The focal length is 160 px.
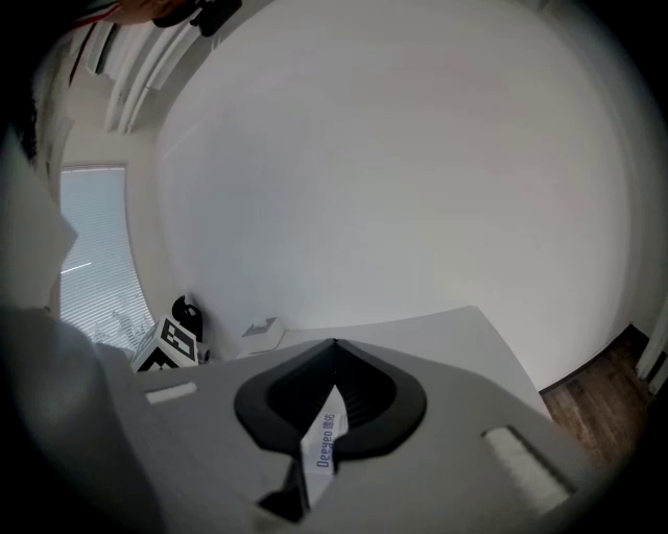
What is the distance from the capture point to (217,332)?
0.788m

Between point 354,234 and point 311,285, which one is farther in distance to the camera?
point 311,285

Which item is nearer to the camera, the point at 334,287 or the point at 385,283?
the point at 385,283

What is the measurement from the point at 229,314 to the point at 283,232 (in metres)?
0.562

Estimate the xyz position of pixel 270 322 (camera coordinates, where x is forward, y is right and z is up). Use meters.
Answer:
(0.523, -0.238, -0.215)

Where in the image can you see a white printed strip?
(321,443)

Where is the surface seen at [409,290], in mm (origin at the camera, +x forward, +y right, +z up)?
(397, 194, -74)

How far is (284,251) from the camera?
18.97 inches

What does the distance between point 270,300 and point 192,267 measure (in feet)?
1.997

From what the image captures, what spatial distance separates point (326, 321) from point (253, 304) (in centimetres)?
32.4

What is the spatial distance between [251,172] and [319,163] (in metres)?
0.257

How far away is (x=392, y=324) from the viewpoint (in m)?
0.418

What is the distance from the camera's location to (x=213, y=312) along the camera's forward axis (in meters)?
0.740

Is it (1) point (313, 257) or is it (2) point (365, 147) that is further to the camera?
(1) point (313, 257)

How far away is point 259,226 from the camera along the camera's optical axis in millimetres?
489

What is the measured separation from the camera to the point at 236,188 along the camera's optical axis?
0.485 metres

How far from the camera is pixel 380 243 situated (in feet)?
1.278

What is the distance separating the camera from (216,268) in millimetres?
626
